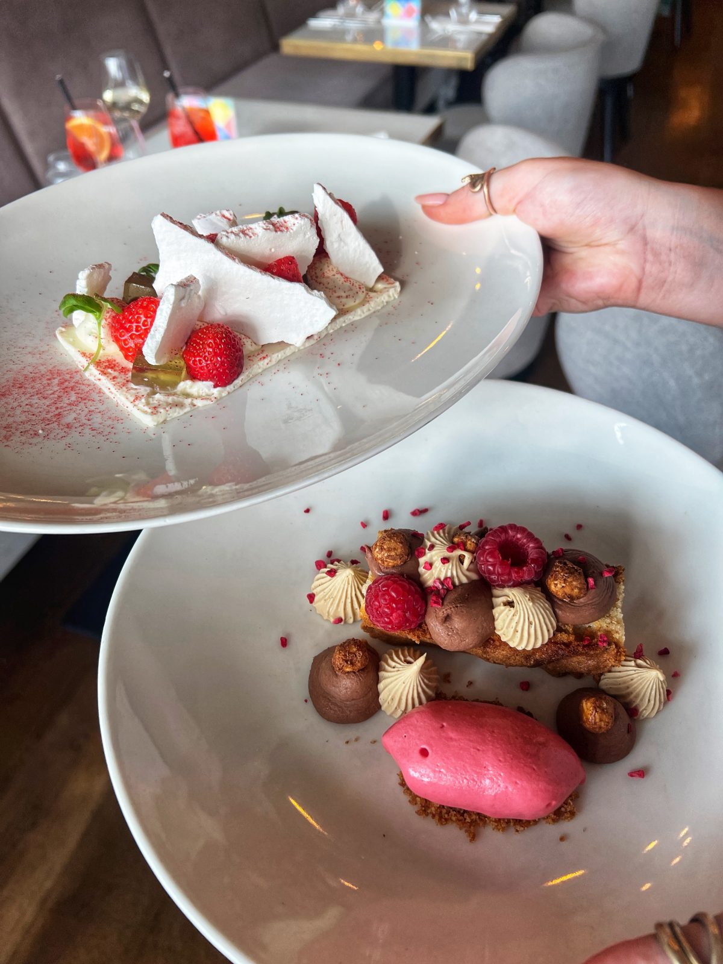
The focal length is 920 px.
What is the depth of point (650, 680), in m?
0.304
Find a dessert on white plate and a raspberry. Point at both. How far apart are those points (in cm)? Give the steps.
Dessert on white plate: at (221, 306), depth ≈ 33.3 cm
Raspberry: at (511, 557), depth ≈ 32.4 cm
Gap across the image ≈ 13.7 cm
Depth gap = 33.3 - 32.4 = 0.9 cm
Distance = sqrt(gap across the image^2 + depth gap^2) = sqrt(13.7^2 + 0.9^2) = 13.7 cm
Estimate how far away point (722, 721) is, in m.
0.294
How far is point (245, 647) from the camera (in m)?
0.315
